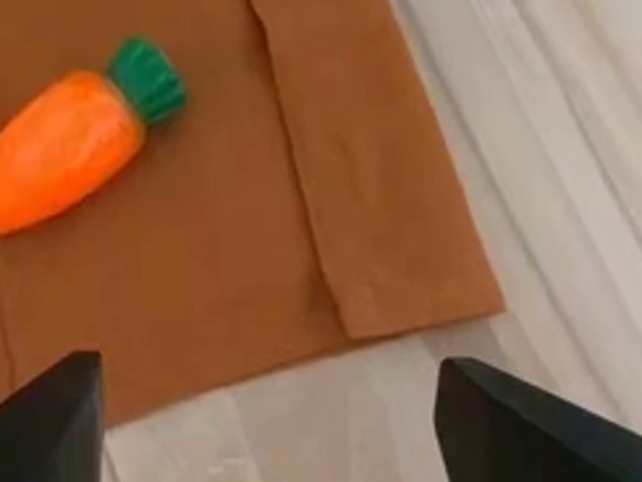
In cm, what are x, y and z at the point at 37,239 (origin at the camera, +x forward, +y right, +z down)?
(30.2, -10.4, 0.0)

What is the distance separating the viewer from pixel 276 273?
12.11 inches

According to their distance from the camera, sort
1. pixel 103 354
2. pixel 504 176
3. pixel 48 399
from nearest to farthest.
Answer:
pixel 48 399
pixel 103 354
pixel 504 176

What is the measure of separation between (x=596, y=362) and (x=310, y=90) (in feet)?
0.456

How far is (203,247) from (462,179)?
9.9 cm

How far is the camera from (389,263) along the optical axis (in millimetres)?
307

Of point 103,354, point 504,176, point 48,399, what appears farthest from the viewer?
point 504,176

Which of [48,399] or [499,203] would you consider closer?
[48,399]

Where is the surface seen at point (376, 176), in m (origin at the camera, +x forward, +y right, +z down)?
(0.316, 0.018, -0.023)

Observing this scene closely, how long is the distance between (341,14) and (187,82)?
0.213ft

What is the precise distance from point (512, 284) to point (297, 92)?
0.341 feet

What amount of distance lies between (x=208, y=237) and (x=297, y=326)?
0.046 m

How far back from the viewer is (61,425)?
7.9cm

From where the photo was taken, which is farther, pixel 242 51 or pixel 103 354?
pixel 242 51

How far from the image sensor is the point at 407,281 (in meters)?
0.306

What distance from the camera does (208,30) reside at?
1.086 ft

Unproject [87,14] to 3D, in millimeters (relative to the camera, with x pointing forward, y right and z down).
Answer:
(329, -93, -90)

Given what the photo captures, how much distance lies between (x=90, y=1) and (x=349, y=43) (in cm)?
10.4

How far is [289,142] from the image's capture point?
1.051ft

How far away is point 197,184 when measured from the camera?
314 mm

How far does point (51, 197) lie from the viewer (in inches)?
11.30

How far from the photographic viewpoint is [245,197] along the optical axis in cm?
31.4
